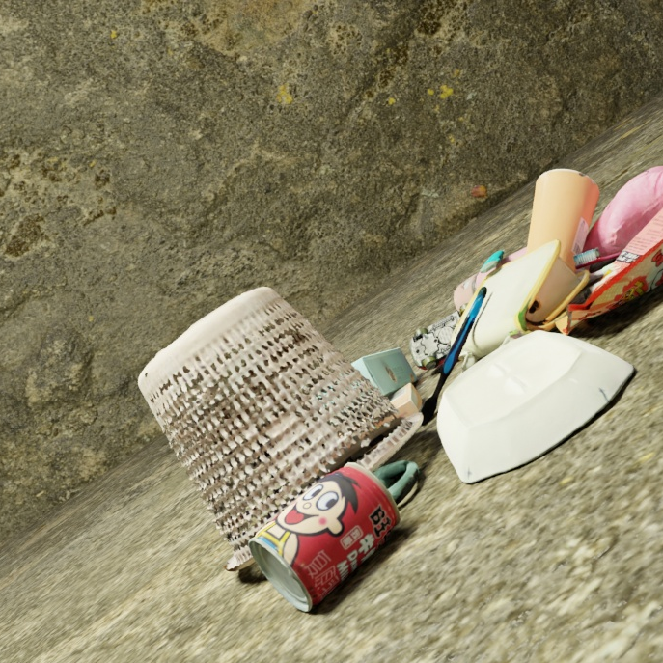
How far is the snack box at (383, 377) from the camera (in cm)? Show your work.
Endpoints: (365, 356), (419, 412)
Actual span: about 9.3 cm
Apparent span = sqrt((419 - 365)^2 + (412 - 356)^2) = 78 px
Focal length: about 890 px
Depth = focal length * actual span / apparent span = 890 * 9.3 / 78 = 106.1 cm
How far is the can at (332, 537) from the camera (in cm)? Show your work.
Endpoints: (270, 582), (382, 483)
Actual span: about 10.8 cm
Apparent span = sqrt((382 - 270)^2 + (582 - 483)^2) = 149 px
Depth = focal length * actual span / apparent span = 890 * 10.8 / 149 = 64.5 cm
